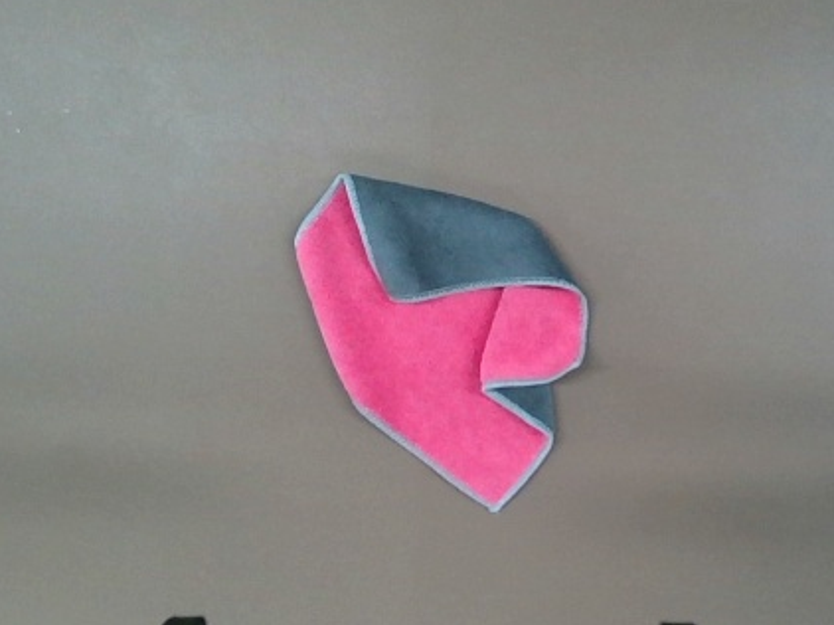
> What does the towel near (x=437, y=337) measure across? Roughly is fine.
Best guess: 223 mm.
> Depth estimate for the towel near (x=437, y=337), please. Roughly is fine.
About 564 mm from the camera.
